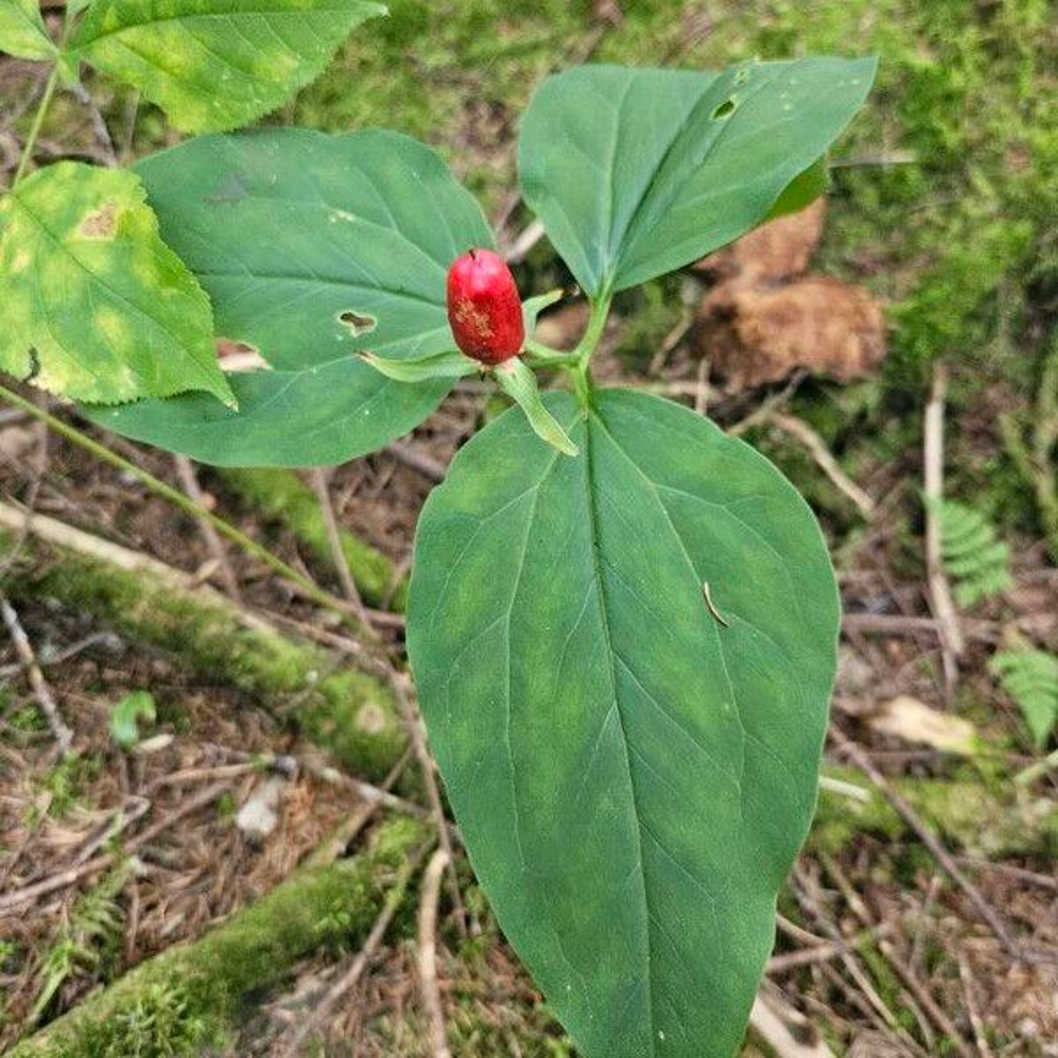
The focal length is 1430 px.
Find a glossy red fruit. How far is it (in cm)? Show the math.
Pixel: (485, 307)
Edge pixels: (471, 251), (498, 362)
Apparent span = sqrt((498 - 471)**2 + (362 - 251)**2) = 114 px
True span ~ 1.8 cm
Distance from the camera = focal length * true span / apparent span = 1430 * 1.8 / 114 = 22.6 cm
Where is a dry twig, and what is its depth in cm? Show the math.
Pixel: (933, 531)
Edge pixels: (933, 365), (947, 686)
Apparent span = sqrt((947 - 933)**2 + (686 - 365)**2) = 321 px
True span ~ 7.4 cm
Distance from the camera = focal length * true span / apparent span = 1430 * 7.4 / 321 = 33.0 cm
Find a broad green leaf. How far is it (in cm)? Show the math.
Pixel: (311, 288)
Edge pixels: (258, 464), (353, 133)
Apparent span = sqrt((353 - 258)**2 + (464 - 133)**2) = 344 px
True span ~ 6.4 cm
Distance from the camera = focal length * true span / apparent span = 1430 * 6.4 / 344 = 26.6 cm
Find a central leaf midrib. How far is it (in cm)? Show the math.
Pixel: (616, 700)
Edge pixels: (589, 415), (653, 1050)
Apparent span = sqrt((653 - 589)**2 + (1050 - 415)**2) = 638 px
True span ~ 11.1 cm
Distance from the camera = focal length * true span / apparent span = 1430 * 11.1 / 638 = 24.9 cm
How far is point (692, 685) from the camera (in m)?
0.234
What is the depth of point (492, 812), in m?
0.233
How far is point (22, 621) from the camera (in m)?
0.294
